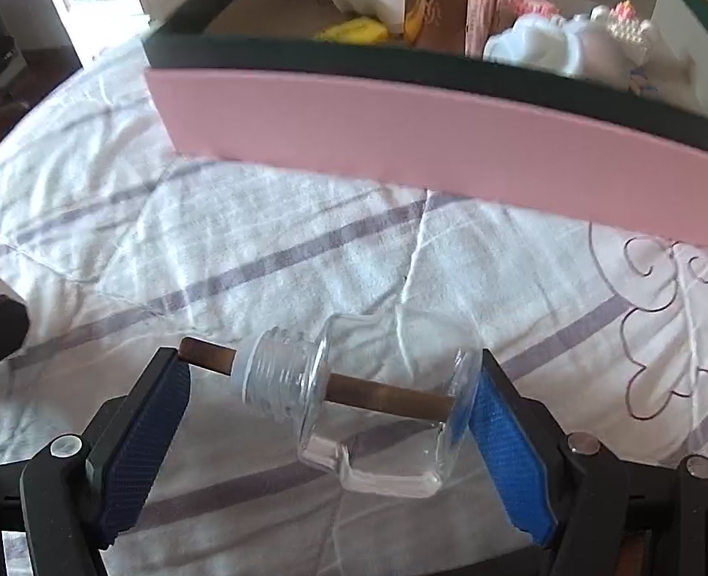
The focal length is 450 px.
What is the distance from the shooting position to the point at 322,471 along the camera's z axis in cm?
11.9

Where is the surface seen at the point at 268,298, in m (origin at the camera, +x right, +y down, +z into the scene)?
(-0.028, 0.004, 0.146)

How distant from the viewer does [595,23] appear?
0.151 meters

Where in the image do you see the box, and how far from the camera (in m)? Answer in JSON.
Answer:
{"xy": [474, 158], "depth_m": 0.150}

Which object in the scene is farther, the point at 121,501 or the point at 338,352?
the point at 338,352

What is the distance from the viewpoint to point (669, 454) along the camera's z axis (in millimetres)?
112

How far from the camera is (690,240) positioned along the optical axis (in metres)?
0.149

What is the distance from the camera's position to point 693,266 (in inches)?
5.75

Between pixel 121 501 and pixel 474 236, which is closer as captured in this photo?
pixel 121 501

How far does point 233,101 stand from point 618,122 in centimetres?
13.6

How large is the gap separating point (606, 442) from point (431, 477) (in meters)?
0.058

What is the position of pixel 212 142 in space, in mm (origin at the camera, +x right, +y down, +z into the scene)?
(-58, -60, 174)

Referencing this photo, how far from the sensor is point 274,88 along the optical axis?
0.473ft

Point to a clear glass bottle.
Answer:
(389, 411)

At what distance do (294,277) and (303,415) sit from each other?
57 mm

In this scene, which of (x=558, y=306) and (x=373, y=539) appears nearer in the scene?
(x=373, y=539)

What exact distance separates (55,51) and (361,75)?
2298 mm

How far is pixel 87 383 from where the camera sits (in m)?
0.129

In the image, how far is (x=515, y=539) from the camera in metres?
0.106
